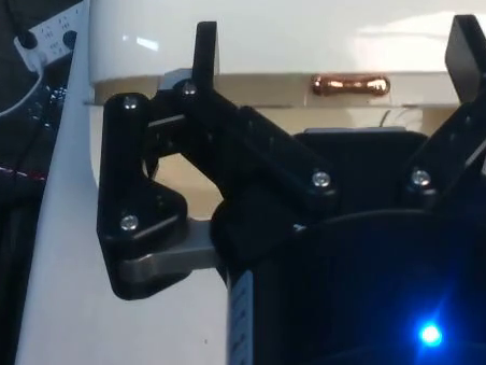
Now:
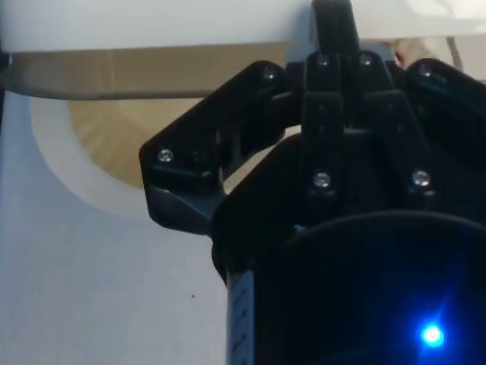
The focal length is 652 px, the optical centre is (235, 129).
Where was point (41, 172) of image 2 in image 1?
[79, 221]
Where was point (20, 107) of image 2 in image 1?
[66, 163]
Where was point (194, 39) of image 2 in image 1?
[239, 71]
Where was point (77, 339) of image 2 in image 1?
out of view
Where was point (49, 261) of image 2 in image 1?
[80, 303]
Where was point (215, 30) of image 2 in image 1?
[255, 65]
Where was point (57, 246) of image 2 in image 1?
[88, 289]
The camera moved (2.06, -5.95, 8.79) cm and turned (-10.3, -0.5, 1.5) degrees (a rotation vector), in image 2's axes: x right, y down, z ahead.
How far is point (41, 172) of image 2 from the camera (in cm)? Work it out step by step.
Match in image 1: (79, 221)
Lens distortion: small
Corrected for the turn = (79, 221) rotated by (10.3, 0.5, -1.5) degrees = (87, 107)
Parallax in y = 107 − 172 = -65 px
Pixels from centre = 107 − 129 = -22 px
Depth = (focal length × move down − pixels from centre × move ahead) / parallax = (652 × (-5.95) − (-22) × 8.79) / (-65) = (-3879.4 − (-193.38)) / (-65) = -3686.02 / (-65) = 56.7 cm
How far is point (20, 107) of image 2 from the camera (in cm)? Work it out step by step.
Match in image 1: (66, 163)
Lens distortion: small
Corrected for the turn = (66, 163) rotated by (10.3, 0.5, -1.5) degrees = (70, 50)
Parallax in y = 50 − 107 = -57 px
Pixels from centre = 50 − 129 = -79 px
Depth = (focal length × move down − pixels from centre × move ahead) / parallax = (652 × (-5.95) − (-79) × 8.79) / (-57) = (-3879.4 − (-694.41)) / (-57) = -3184.99 / (-57) = 55.9 cm
